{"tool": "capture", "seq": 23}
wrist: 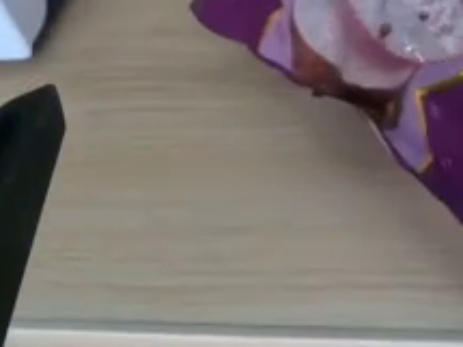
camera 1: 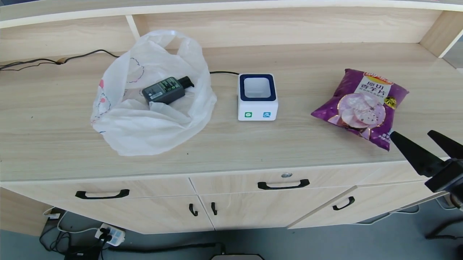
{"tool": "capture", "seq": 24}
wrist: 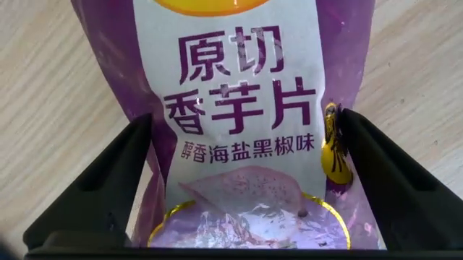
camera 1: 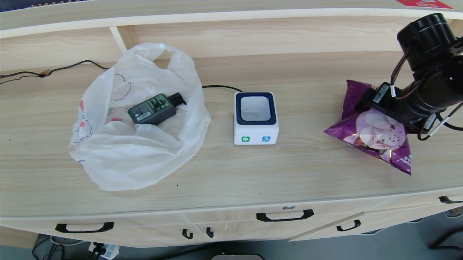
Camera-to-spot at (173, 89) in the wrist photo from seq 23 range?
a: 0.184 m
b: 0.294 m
b
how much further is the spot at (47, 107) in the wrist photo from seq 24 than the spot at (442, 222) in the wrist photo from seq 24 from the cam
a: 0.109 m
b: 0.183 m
a
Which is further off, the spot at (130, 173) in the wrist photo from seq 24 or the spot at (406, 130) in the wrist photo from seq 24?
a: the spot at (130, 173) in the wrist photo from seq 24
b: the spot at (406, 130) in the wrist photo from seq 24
b
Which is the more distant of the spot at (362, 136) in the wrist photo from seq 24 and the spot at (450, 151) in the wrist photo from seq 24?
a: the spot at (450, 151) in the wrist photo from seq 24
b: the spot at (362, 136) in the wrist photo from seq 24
a
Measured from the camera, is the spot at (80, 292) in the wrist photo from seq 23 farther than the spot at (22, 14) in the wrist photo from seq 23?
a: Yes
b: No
b
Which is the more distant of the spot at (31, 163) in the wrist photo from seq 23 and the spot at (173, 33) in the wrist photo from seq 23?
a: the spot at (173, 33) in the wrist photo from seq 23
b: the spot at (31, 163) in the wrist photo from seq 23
a
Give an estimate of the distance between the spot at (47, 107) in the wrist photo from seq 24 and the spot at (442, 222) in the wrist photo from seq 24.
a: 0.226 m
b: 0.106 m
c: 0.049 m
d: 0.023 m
a
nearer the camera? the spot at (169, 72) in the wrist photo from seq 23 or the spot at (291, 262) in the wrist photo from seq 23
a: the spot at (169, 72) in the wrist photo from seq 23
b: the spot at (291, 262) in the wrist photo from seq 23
b
